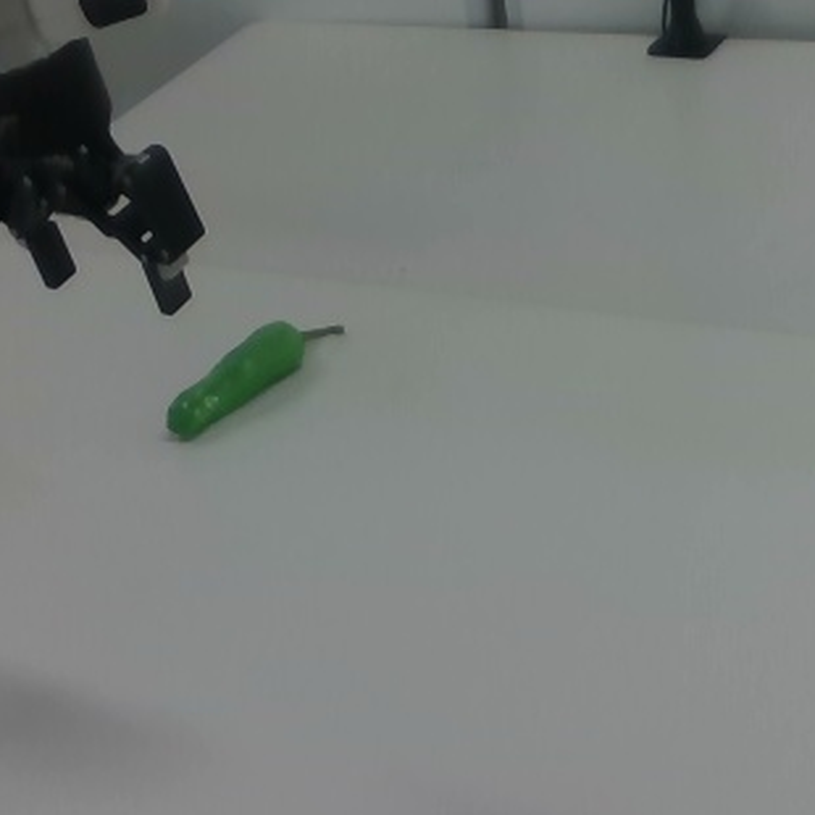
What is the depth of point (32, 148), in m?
0.838
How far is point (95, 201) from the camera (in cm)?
87.5
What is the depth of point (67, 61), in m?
0.826
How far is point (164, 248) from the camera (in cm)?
86.8
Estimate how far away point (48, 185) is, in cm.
88.7
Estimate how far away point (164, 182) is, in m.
0.859
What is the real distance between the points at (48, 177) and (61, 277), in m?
0.095
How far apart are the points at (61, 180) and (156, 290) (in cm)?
8.1
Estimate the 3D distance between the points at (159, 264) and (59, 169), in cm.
7.4
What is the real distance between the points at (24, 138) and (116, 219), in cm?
6.9
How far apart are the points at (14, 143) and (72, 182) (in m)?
0.043
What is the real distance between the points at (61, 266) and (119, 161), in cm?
13.0
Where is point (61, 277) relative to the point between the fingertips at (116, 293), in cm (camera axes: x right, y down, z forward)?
-3.8, -1.0, 1.9
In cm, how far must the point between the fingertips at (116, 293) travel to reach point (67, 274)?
4.3
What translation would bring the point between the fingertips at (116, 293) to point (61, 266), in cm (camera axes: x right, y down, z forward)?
-3.7, -1.7, 1.8
